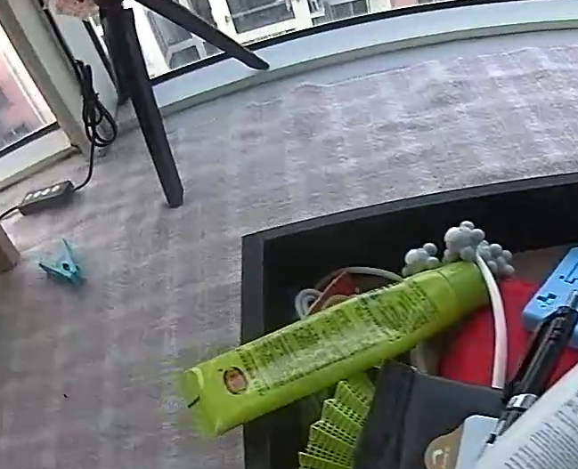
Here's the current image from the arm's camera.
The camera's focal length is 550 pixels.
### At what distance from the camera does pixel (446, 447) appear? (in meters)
about 0.194 m

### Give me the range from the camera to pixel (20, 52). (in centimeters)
about 42.8 cm

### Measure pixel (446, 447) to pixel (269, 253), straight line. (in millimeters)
about 153 mm

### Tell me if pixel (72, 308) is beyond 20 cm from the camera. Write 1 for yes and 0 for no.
1

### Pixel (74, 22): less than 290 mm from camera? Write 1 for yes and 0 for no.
0

